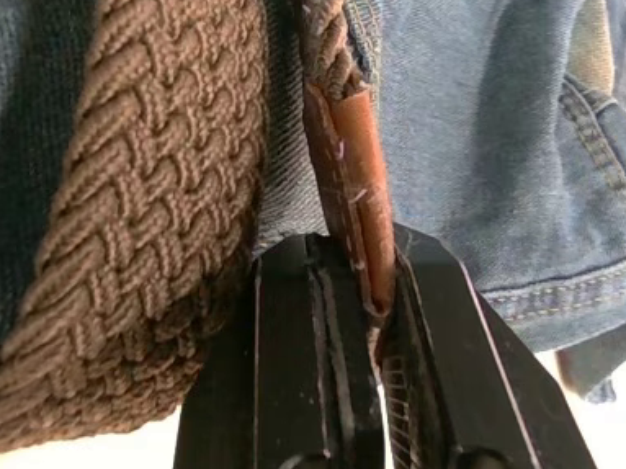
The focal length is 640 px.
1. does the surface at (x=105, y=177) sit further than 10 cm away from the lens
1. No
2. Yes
1
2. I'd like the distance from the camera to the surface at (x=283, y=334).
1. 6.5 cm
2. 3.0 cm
1
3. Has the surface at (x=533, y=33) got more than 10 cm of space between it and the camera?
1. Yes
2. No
1
